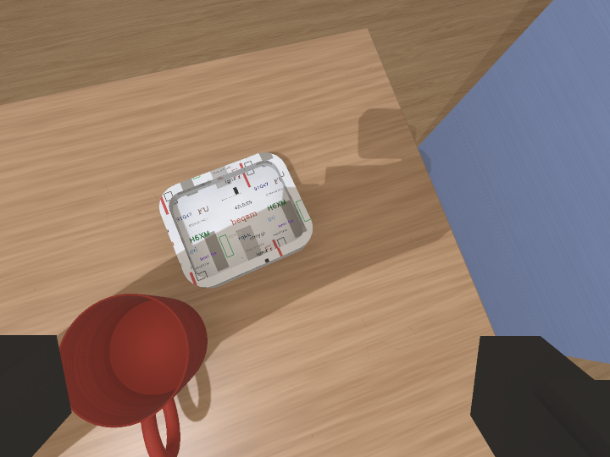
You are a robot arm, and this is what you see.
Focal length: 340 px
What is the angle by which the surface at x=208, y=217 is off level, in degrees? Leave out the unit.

0

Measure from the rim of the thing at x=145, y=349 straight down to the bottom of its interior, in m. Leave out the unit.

0.07

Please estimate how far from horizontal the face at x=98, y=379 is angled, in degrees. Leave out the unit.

88

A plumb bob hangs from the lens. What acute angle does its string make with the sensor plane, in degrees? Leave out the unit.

76

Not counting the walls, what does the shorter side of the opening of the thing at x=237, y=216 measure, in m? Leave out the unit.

0.08

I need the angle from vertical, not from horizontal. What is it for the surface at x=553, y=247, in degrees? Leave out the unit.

0

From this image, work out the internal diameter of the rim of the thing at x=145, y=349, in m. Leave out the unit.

0.08

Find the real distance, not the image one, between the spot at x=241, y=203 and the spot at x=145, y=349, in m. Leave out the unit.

0.15

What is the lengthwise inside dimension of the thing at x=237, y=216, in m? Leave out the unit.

0.11

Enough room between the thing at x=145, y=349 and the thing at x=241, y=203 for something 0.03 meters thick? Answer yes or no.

no

